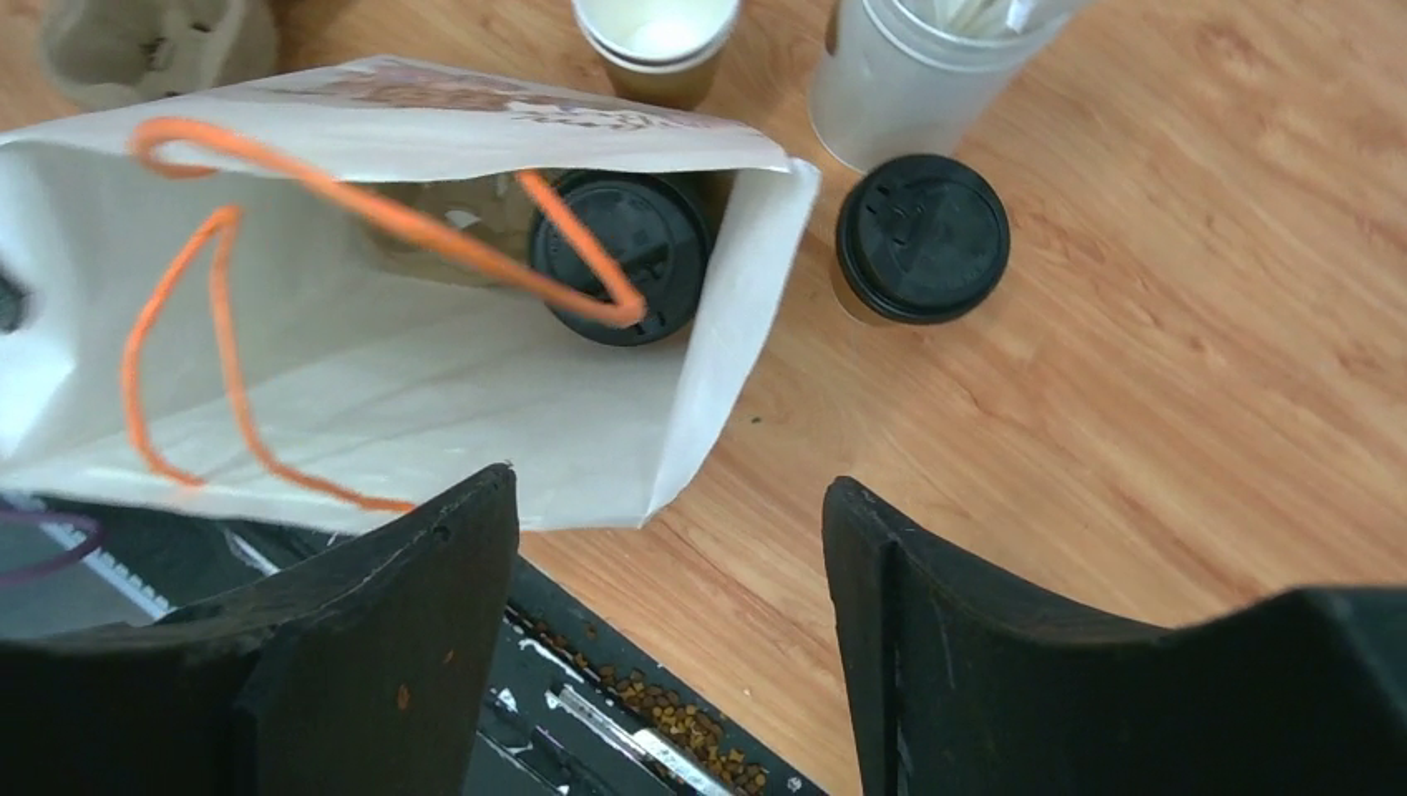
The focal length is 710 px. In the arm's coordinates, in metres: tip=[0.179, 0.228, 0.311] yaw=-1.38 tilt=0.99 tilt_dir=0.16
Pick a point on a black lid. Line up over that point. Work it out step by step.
Black lid: pixel (921, 228)
Spot straight below the gripper: (672, 478)
Gap right in the picture ~ 0.125 m
Gap up in the picture ~ 0.124 m
Picture right, in the arm's axes = (cos(yaw), sin(yaw)) = (cos(-1.38), sin(-1.38)) = (0.190, -0.982)
Picture up, in the arm's axes = (-sin(yaw), cos(yaw)) = (0.982, 0.190)
Move = gap right * picture right + gap up * picture up = 0.125 * (0.190, -0.982) + 0.124 * (0.982, 0.190) = (0.146, -0.099) m
Target = tip + move = (0.179, 0.228) + (0.146, -0.099) = (0.325, 0.129) m
Length of the move = sqrt(0.146**2 + (-0.099)**2) = 0.176 m
Lined up before moving (within 0.02 m)? 0.176 >= 0.02, so no
